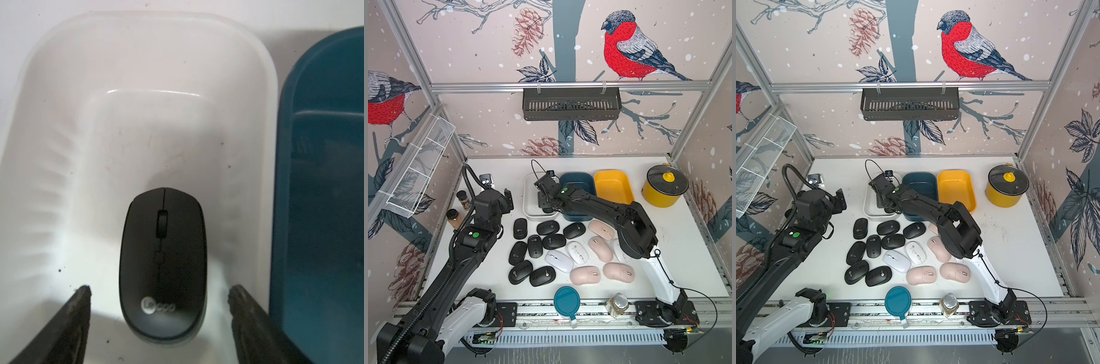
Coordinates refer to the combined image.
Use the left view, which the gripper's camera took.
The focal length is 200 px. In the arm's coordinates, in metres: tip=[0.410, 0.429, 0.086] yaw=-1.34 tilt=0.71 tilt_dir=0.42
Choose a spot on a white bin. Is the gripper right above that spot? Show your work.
White bin: at (3, 189)
Spot straight below the gripper: (171, 279)
Offset right in the picture: about -0.101 m
Offset up in the picture: about 0.049 m
Picture right, in the arm's axes = (cos(yaw), sin(yaw)) = (cos(-1.34), sin(-1.34)) = (0.229, -0.973)
Picture up, in the arm's axes = (-sin(yaw), cos(yaw)) = (0.973, 0.229)
Move = offset right * picture right + offset up * picture up = -0.101 * (0.229, -0.973) + 0.049 * (0.973, 0.229) = (0.025, 0.109) m
Goal = tip + move = (0.410, 0.429) + (0.025, 0.109) = (0.435, 0.538) m
Length of the move = sqrt(0.025^2 + 0.109^2) = 0.112 m
Lined up (within 0.02 m)? 0.112 >= 0.02, so no
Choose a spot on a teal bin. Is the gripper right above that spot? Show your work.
Teal bin: at (360, 189)
Spot straight below the gripper: (171, 279)
Offset right in the picture: about 0.141 m
Offset up in the picture: about 0.057 m
Picture right, in the arm's axes = (cos(yaw), sin(yaw)) = (cos(-1.34), sin(-1.34)) = (0.229, -0.973)
Picture up, in the arm's axes = (-sin(yaw), cos(yaw)) = (0.973, 0.229)
Move = offset right * picture right + offset up * picture up = 0.141 * (0.229, -0.973) + 0.057 * (0.973, 0.229) = (0.088, -0.124) m
Goal = tip + move = (0.410, 0.429) + (0.088, -0.124) = (0.498, 0.305) m
Length of the move = sqrt(0.088^2 + (-0.124)^2) = 0.152 m
Lined up (within 0.02 m)? 0.152 >= 0.02, so no
